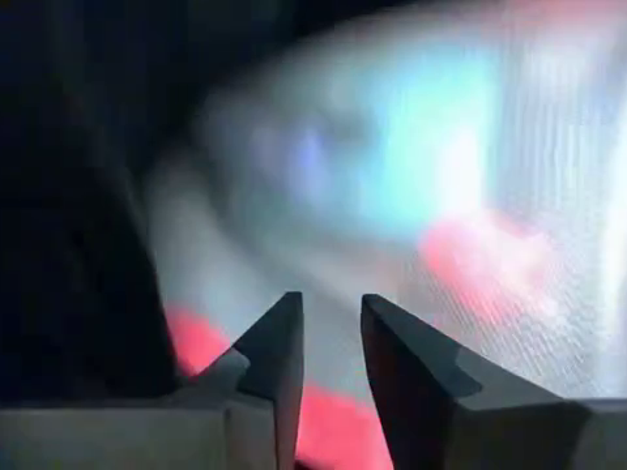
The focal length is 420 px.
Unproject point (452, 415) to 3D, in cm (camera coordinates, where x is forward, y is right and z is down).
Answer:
(5.7, 1.9, 2.4)

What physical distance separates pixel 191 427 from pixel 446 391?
0.039m

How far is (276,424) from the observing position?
5.4 cm

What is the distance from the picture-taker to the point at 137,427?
3.4 cm

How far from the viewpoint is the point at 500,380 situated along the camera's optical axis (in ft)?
0.207

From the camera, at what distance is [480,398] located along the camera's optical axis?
0.187 ft

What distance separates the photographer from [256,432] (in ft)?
0.136

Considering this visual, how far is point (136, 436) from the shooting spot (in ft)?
0.111

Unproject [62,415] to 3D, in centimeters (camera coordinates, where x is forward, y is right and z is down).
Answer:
(3.3, -2.0, 1.5)

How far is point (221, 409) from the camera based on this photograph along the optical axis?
0.034 meters

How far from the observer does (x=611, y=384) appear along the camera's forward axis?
6.70 inches

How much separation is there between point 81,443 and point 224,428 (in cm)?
1.2

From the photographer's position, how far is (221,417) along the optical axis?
3.4 centimetres

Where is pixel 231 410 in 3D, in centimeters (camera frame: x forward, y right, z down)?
(3.5, -0.7, 1.5)
